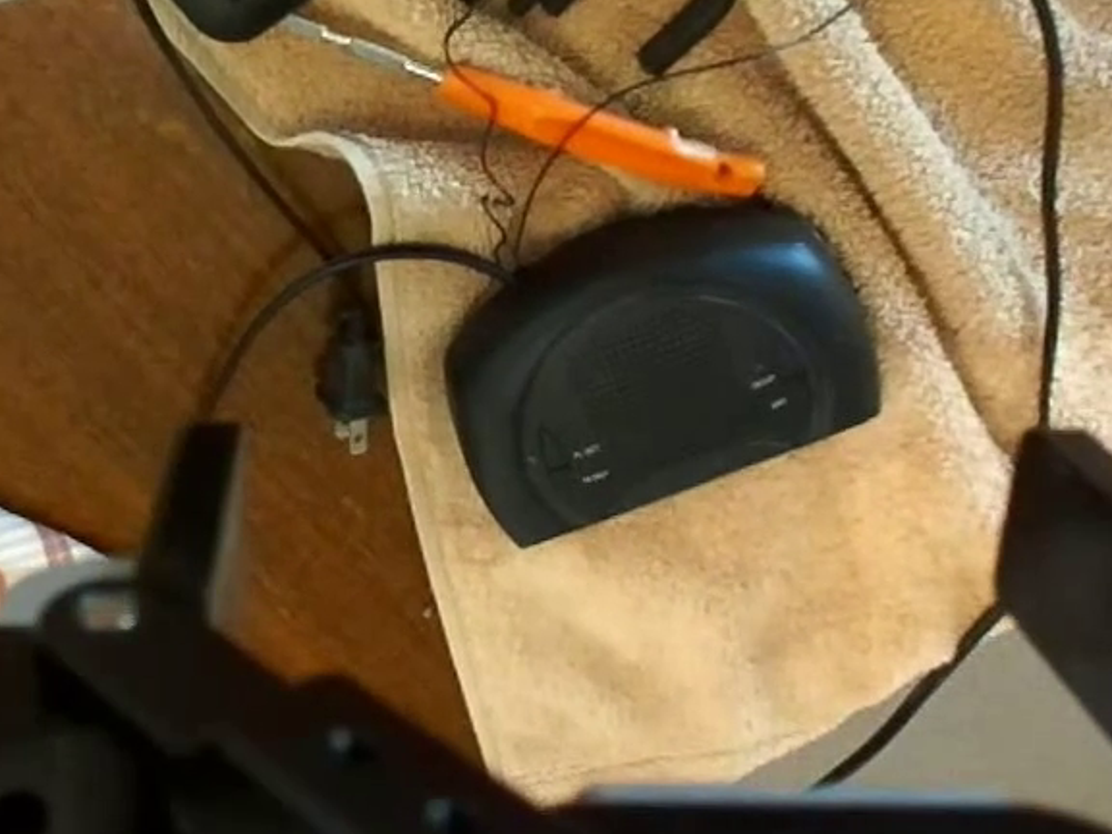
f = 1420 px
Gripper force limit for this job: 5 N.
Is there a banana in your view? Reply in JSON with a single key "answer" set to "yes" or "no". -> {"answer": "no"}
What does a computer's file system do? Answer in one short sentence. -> It organizes how files are stored and found on a storage device.
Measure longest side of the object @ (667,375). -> I'd guess 13.3 centimeters.
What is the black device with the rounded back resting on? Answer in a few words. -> A tan towel
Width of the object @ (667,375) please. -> I'd put it at 9.3 centimeters.
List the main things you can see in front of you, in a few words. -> Black device, orange-handled tool, towel, power plug, cords, wooden surface
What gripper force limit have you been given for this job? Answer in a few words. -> 5 N
